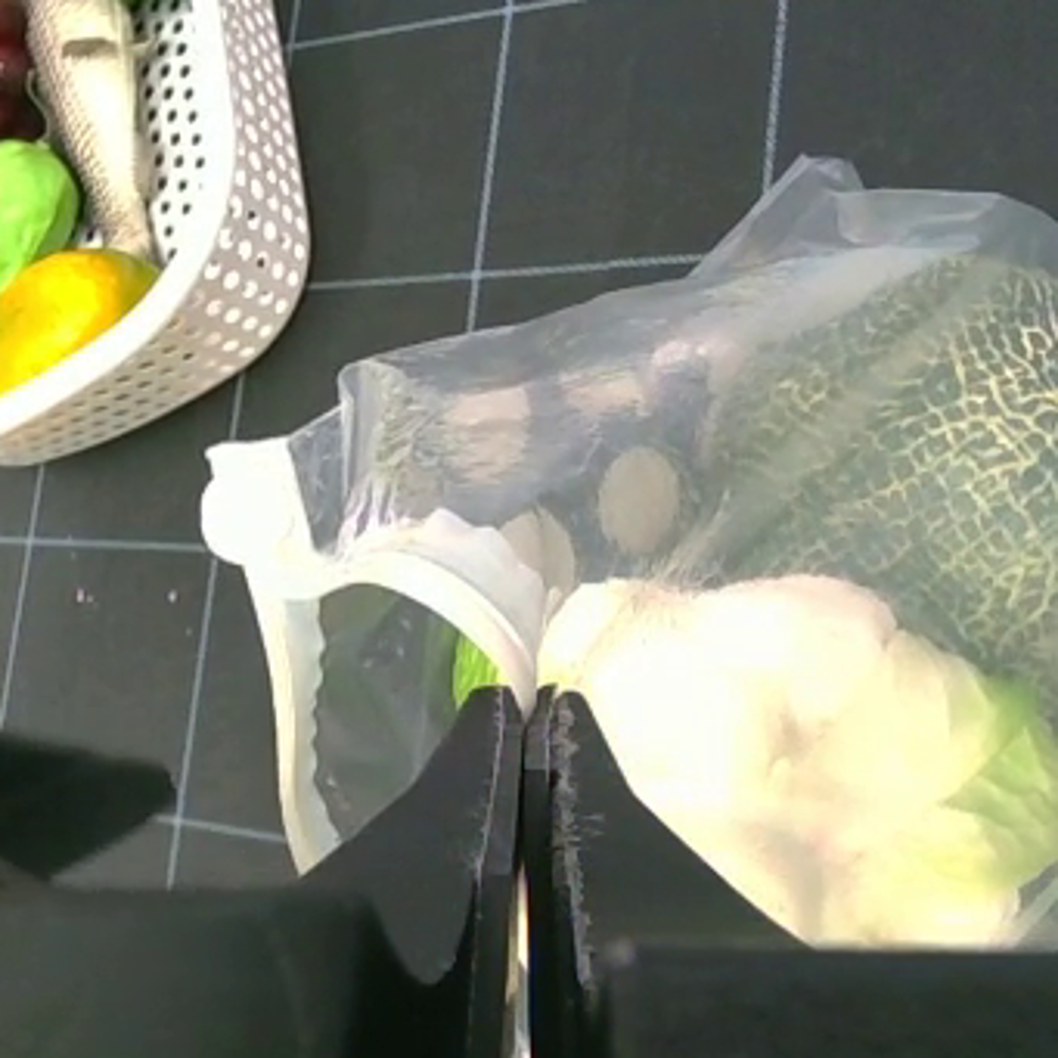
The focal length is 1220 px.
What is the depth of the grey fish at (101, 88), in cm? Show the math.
Real size ≈ 4.1 cm
Edge pixels: (43, 97), (135, 84)
Size in pixels = √((135 - 43)² + (97 - 84)²) = 93 px
Depth = focal length · real size / size in pixels = 1220 · 4.1 / 93 = 53.8 cm
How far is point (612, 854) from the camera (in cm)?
9.4
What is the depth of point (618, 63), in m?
0.446
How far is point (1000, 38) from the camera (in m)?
0.389
